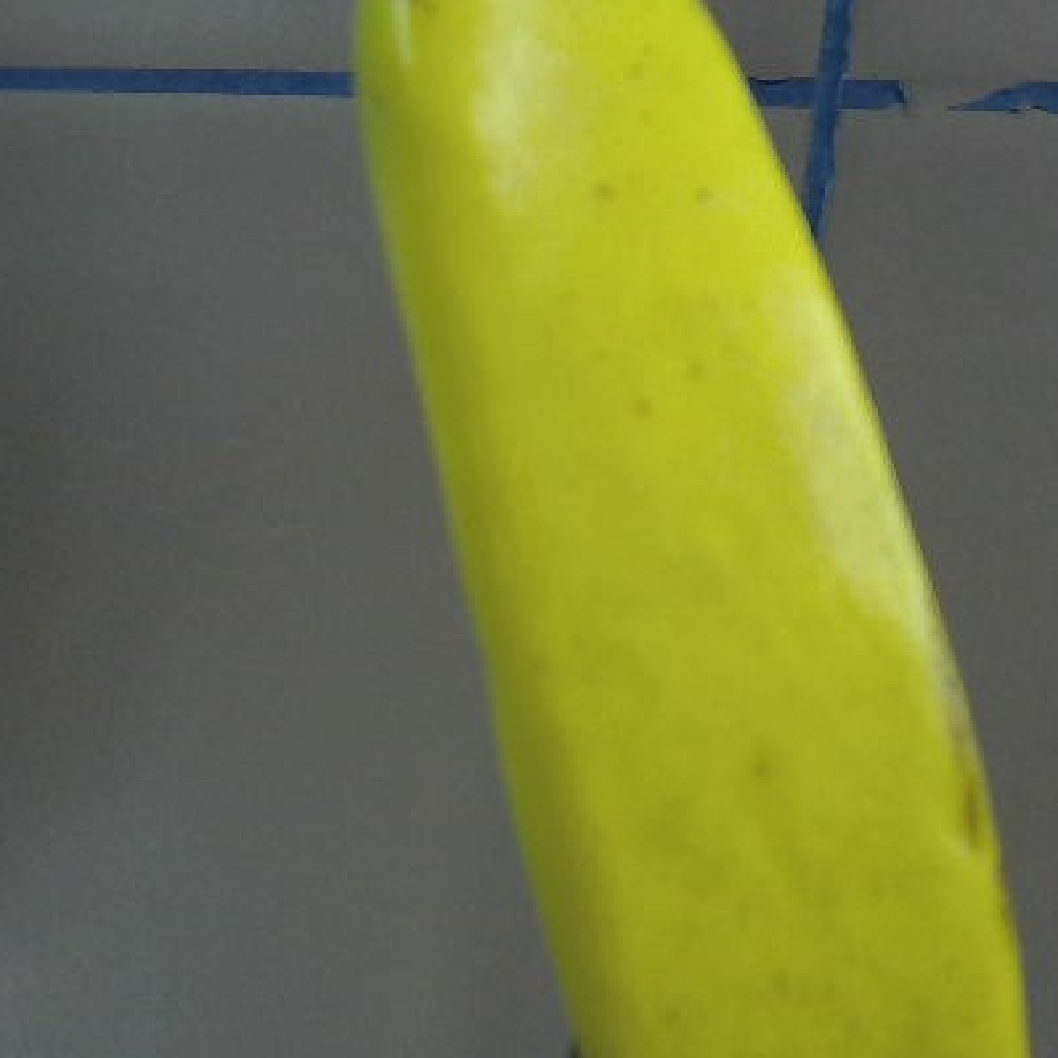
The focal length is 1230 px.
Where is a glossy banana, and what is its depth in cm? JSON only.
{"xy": [746, 778], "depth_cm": 12.0}
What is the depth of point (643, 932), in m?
0.120
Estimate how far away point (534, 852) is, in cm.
12.8
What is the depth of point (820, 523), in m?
0.126
